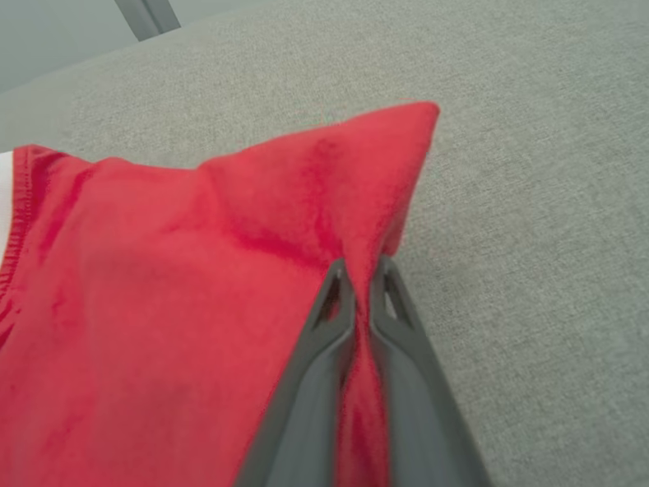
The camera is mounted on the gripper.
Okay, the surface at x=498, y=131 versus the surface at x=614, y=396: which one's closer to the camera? surface at x=614, y=396
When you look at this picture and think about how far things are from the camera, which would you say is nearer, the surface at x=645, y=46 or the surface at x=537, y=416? surface at x=537, y=416
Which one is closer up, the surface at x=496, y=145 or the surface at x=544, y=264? surface at x=544, y=264
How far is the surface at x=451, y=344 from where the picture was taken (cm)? 14.1
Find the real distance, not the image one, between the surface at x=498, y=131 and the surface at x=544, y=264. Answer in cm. 7.7
